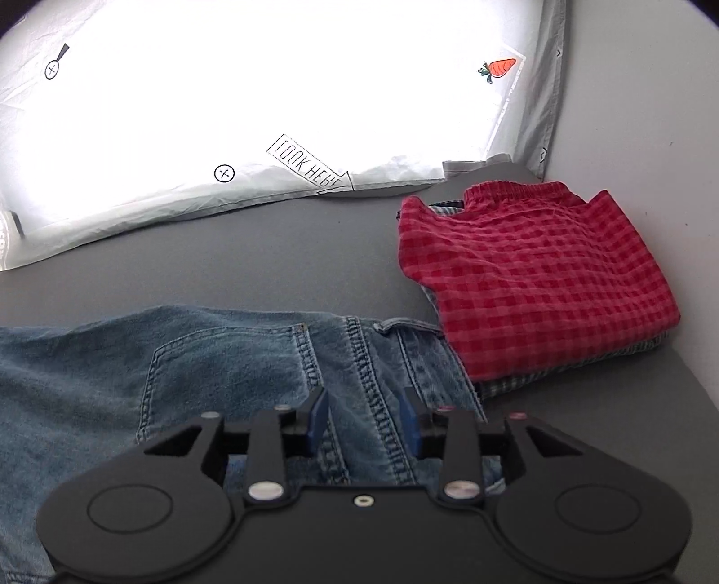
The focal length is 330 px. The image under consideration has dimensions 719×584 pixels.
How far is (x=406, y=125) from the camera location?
436mm

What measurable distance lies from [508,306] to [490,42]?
41.8 cm

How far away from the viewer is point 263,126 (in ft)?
1.270

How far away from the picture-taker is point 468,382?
0.704 ft

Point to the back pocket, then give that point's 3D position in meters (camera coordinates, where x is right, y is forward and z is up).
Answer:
(225,364), at (-0.092, 0.204, -0.035)

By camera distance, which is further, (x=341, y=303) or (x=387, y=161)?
(x=387, y=161)

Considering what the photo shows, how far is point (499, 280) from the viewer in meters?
0.234

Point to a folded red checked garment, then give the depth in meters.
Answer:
(535, 279), 0.240 meters

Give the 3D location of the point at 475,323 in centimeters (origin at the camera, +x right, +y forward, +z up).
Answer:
(7.4, 22.0, -0.8)

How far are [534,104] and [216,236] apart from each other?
511mm

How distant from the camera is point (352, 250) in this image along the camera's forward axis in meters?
0.371

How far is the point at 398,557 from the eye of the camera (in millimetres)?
41

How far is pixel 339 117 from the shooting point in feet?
1.335

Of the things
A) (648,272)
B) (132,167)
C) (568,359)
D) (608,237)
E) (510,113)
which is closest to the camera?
(568,359)

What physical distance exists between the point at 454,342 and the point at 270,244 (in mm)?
248

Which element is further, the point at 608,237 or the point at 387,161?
the point at 387,161

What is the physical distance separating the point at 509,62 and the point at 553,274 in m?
0.382

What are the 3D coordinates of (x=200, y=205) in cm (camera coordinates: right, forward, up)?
(-23.6, 42.1, 15.0)

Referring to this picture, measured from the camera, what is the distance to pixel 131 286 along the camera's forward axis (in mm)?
311
